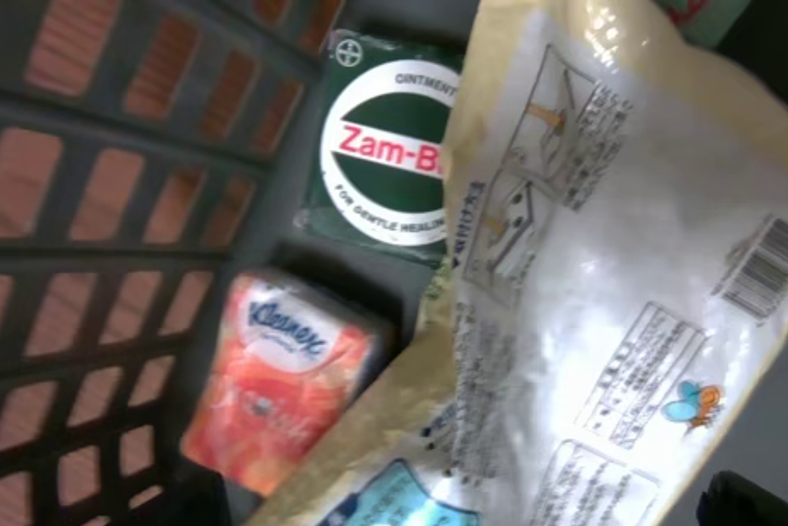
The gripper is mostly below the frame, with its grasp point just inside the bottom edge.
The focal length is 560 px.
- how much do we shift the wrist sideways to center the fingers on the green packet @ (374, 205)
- From here, 0.026 meters left.
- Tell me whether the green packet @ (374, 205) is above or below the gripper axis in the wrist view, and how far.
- Offset is 0.024 meters up.
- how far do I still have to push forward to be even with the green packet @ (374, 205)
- 0.100 meters ahead.
